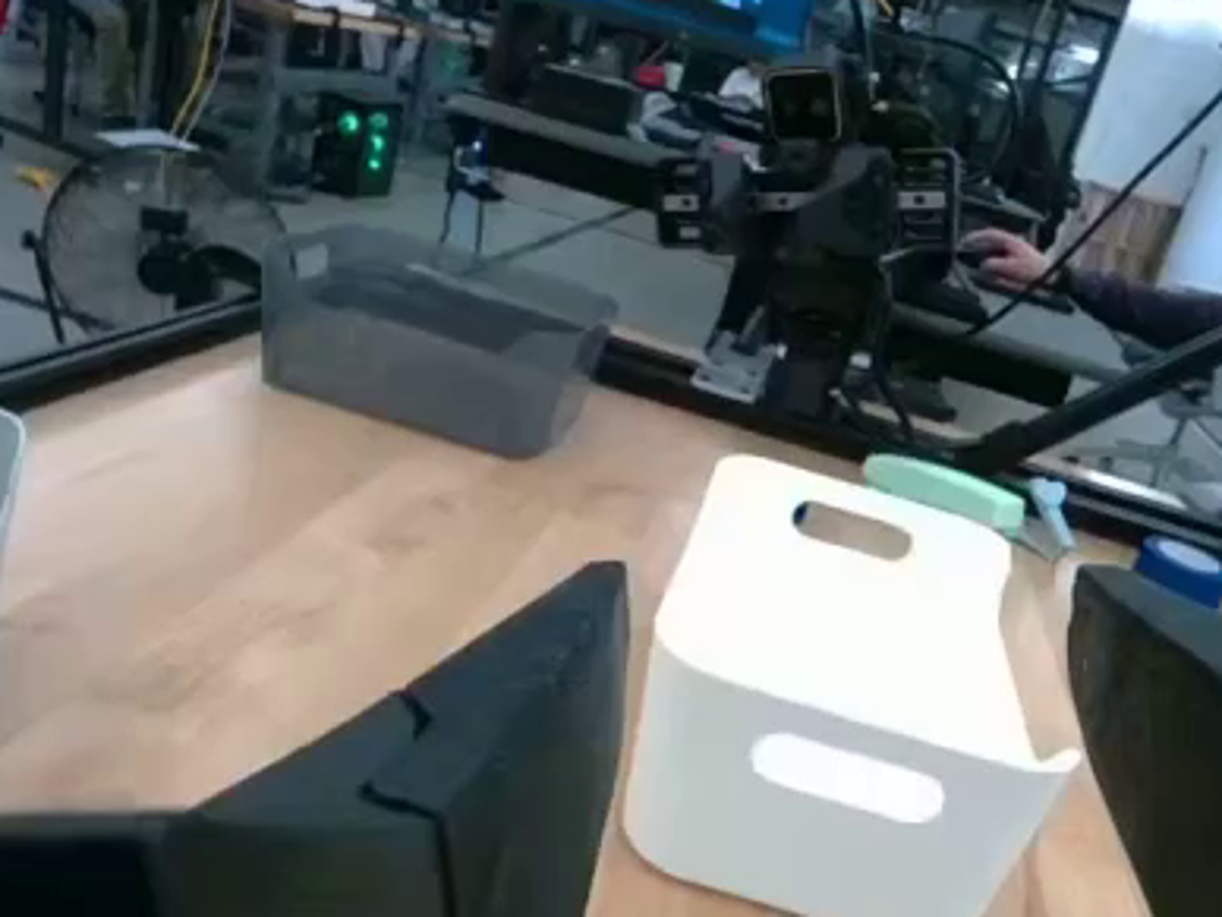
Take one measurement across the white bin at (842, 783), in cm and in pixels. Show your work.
Actual size: about 12.9 cm
Edge pixels: (654, 647), (1070, 773)
Size in pixels = sqrt((1070 - 654)^2 + (773 - 647)^2) = 435 px
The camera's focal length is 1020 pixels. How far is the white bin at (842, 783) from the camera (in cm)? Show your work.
Distance = focal length * actual size / size in pixels = 1020 * 12.9 / 435 = 30.2 cm
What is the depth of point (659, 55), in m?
1.33
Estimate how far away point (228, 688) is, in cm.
36.2
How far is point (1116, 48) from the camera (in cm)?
405.4
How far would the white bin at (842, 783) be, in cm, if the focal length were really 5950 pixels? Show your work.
Distance = focal length * actual size / size in pixels = 5950 * 12.9 / 435 = 176.4 cm
